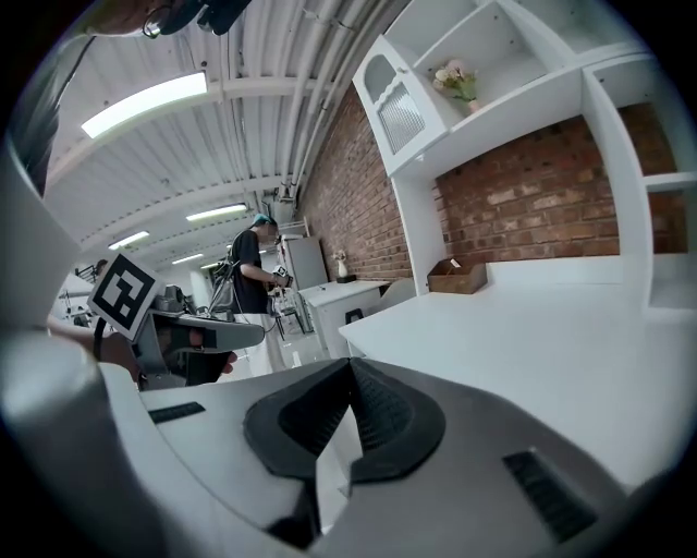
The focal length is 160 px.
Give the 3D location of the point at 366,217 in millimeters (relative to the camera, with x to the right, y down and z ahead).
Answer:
(148, -520, 1386)

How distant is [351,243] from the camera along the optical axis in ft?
5.795

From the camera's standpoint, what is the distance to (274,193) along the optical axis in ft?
10.836

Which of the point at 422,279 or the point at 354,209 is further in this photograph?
the point at 354,209

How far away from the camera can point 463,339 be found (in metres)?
0.286

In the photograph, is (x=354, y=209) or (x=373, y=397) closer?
(x=373, y=397)

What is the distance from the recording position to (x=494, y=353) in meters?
0.210

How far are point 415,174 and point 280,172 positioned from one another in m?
3.101

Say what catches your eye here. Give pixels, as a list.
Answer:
- brick wall [512, 208]

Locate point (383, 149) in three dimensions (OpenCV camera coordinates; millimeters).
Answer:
(143, -531, 581)

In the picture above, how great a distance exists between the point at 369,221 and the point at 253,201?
332.8cm

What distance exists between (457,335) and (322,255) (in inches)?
99.35

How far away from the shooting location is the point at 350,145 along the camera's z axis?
129.2 cm

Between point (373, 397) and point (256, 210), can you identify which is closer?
point (373, 397)

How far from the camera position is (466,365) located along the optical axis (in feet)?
0.704

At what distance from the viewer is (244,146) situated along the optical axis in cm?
179.1

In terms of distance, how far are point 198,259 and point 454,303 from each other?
5.580 metres

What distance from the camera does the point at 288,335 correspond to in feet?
8.794
